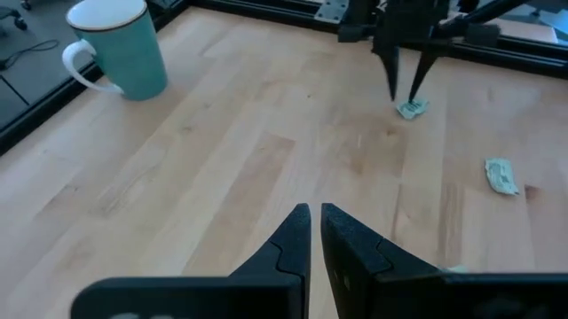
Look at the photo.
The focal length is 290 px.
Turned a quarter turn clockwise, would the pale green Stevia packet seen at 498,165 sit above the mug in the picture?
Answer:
No.
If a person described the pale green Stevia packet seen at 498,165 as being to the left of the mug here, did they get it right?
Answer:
No.
